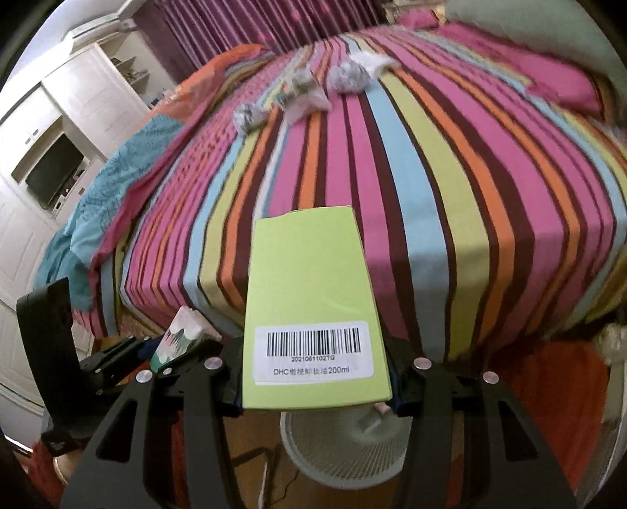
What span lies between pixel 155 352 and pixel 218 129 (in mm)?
594

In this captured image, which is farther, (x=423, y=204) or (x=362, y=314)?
(x=423, y=204)

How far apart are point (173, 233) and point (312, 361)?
0.37 m

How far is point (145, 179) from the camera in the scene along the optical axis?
0.49 m

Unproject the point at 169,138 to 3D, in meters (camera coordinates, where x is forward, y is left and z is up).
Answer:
(0.572, 0.462, 0.368)

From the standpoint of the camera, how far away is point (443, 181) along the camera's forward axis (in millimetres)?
187

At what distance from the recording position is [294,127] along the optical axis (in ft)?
1.15

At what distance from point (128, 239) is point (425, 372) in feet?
2.05

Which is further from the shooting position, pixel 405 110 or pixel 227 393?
pixel 405 110

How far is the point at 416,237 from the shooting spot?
0.18 meters

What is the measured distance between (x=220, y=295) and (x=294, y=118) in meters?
0.29

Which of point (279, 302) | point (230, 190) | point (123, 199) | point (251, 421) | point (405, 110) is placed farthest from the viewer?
point (251, 421)

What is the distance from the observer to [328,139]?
0.29 meters

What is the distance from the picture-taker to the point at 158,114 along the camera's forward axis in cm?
56.3

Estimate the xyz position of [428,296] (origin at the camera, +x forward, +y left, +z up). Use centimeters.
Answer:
(18.9, -9.5, -3.4)

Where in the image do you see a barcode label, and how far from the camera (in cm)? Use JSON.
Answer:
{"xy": [313, 362], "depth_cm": 7.6}

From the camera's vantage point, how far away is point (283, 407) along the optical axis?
66 mm

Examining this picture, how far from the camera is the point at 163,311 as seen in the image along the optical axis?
13.45 inches
